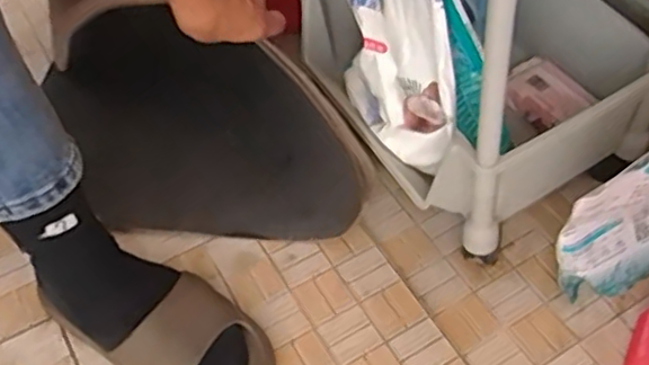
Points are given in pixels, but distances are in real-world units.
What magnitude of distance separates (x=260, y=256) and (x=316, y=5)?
0.256 metres

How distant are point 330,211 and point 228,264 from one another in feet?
0.372

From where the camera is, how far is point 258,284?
2.216ft

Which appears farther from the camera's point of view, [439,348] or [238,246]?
[238,246]

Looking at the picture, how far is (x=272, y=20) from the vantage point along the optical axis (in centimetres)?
65.1

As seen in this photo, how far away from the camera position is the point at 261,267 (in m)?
0.686

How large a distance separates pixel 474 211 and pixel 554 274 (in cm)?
11.9

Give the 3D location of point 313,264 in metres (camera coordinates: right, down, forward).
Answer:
(-0.010, 0.081, 0.683)

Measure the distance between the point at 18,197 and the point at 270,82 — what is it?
15.32 inches

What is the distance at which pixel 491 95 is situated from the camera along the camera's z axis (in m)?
0.489

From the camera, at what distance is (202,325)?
1.933 feet

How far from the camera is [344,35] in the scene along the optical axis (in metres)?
0.755

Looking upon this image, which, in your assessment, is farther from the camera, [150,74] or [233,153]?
[150,74]

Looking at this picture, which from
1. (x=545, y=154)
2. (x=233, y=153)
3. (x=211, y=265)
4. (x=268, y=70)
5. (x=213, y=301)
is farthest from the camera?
(x=268, y=70)

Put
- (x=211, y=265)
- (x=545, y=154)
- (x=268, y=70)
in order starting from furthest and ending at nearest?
(x=268, y=70), (x=211, y=265), (x=545, y=154)

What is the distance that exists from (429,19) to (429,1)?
0.058 ft

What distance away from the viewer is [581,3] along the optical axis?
640 mm

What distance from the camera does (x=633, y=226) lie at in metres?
0.576

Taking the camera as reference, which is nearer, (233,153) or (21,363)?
(21,363)

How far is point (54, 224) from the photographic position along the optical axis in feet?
1.898

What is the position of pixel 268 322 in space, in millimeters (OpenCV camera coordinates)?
(-51, 131, 647)

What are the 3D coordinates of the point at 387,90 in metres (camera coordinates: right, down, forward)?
(0.057, -0.082, 0.623)

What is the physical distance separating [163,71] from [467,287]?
19.22 inches
